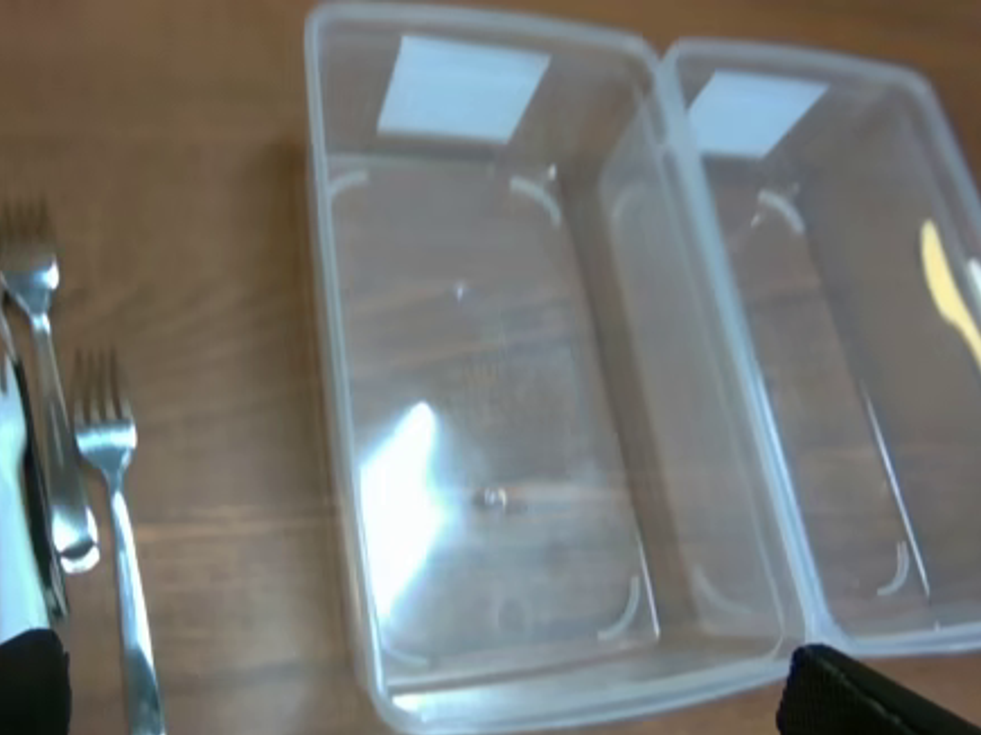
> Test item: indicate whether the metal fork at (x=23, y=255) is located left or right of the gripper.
left
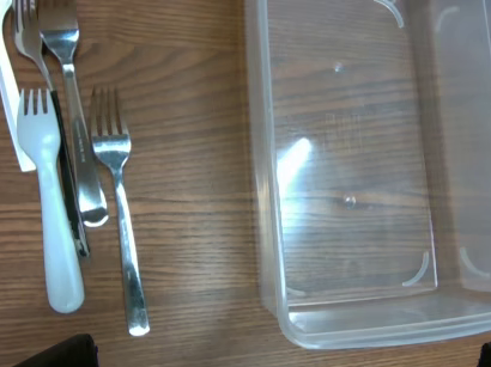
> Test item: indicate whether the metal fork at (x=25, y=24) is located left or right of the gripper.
left
